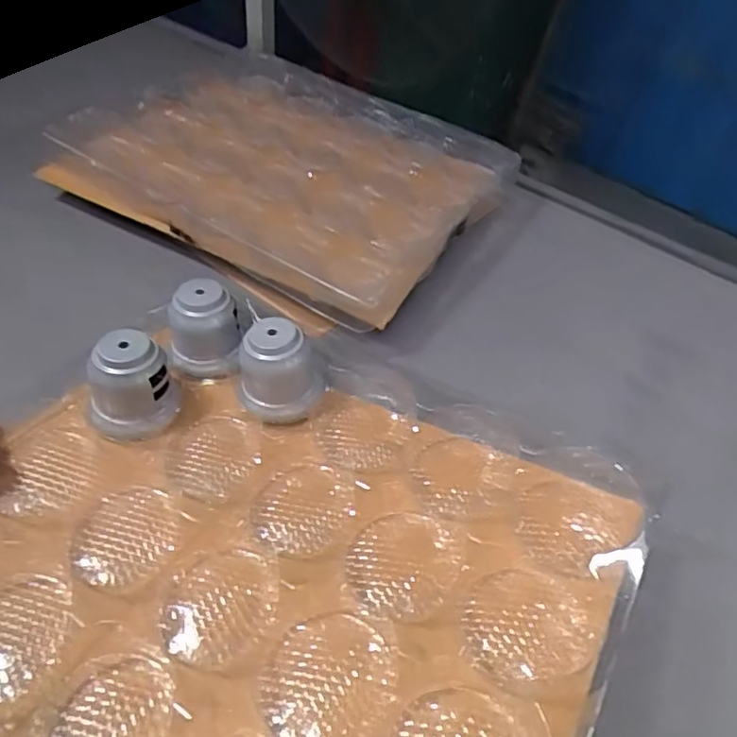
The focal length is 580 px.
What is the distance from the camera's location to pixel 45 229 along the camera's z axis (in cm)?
93.0

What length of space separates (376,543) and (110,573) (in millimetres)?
224

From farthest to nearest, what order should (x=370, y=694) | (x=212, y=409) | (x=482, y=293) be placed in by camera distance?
(x=482, y=293) > (x=212, y=409) > (x=370, y=694)

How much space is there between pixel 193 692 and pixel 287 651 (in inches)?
2.81

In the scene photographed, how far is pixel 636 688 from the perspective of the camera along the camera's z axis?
490mm

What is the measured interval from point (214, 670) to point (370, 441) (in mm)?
243

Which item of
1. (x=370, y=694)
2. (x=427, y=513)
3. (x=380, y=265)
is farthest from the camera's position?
(x=380, y=265)

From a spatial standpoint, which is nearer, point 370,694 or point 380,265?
point 370,694

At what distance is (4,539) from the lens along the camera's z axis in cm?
50.1

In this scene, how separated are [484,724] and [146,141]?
82.3 centimetres

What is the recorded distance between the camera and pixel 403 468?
1.843 ft

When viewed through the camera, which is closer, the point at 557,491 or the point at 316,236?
the point at 557,491

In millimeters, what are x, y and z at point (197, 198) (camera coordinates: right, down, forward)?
(-249, -247, 853)

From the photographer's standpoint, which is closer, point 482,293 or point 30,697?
point 30,697

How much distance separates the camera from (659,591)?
0.54 m

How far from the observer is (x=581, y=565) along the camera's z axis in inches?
18.58

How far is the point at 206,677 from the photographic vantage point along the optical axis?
43.0 centimetres

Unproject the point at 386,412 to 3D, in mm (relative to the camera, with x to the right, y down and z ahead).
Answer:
(19, 46, 617)

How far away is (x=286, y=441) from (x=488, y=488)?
0.20 m

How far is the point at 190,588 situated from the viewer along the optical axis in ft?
1.56

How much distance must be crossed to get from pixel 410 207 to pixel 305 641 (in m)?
0.61

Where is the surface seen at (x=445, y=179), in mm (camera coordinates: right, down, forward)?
(113, -276, 856)

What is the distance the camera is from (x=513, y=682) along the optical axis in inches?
16.18
